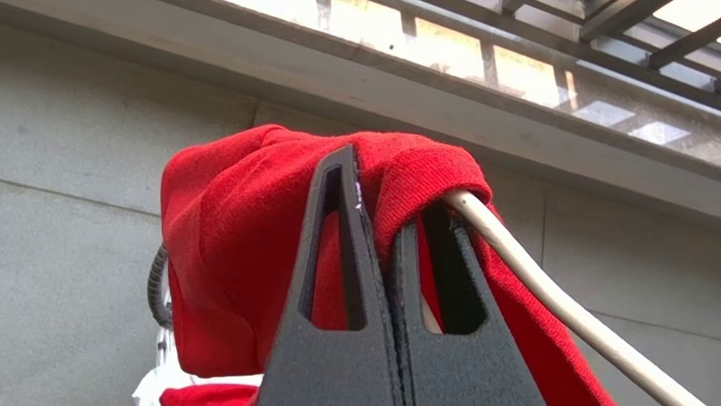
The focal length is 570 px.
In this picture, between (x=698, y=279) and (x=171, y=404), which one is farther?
(x=698, y=279)

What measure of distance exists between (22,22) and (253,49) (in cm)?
33.7

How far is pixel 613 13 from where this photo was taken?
2.575 feet

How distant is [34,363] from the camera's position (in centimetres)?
74.9

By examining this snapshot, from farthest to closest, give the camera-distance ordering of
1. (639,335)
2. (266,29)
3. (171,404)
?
(639,335) → (266,29) → (171,404)

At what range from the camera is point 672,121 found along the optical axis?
0.980 metres

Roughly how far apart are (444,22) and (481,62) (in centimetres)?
8.4

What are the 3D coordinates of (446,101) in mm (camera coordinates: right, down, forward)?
(133, -159, 887)

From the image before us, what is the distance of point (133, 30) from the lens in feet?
2.447

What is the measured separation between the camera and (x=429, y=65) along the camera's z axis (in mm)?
798

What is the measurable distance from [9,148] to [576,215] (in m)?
1.046

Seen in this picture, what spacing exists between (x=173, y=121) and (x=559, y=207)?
78.4 cm

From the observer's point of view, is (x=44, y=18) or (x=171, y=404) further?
(x=44, y=18)

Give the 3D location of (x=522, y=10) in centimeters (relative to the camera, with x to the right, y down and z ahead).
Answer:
(23.2, -27.8, 82.3)

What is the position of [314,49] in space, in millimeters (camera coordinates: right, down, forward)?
(-64, -209, 759)

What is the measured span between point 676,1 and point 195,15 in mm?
665

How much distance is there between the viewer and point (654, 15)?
84.5 centimetres

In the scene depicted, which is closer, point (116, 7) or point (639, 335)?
point (116, 7)

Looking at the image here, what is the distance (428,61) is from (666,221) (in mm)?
804

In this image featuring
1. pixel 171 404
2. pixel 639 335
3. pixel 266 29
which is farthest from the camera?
pixel 639 335

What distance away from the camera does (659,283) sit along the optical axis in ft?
4.127

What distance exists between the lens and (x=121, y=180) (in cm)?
81.2

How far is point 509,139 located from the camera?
1.000 metres
